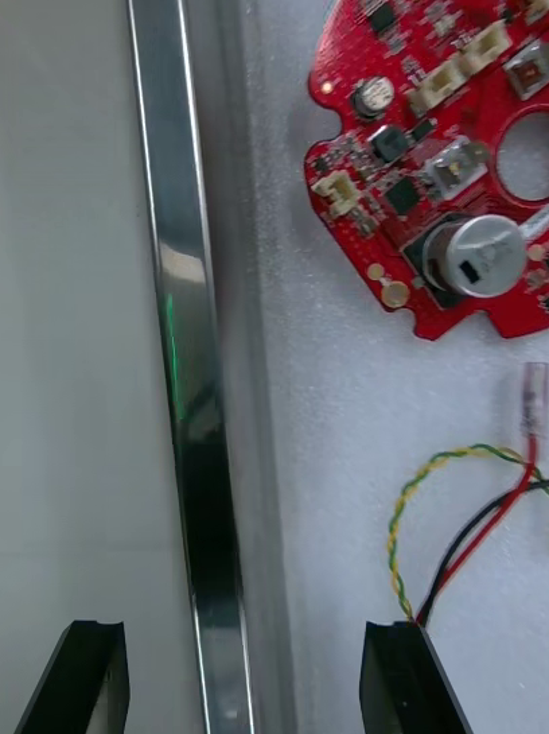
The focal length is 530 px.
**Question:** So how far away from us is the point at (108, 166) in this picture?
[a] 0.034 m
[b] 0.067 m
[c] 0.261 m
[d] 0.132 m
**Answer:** d

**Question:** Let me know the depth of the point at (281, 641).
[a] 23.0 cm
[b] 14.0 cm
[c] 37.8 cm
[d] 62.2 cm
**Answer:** b

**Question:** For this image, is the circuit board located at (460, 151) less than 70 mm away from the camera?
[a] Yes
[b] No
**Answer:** b

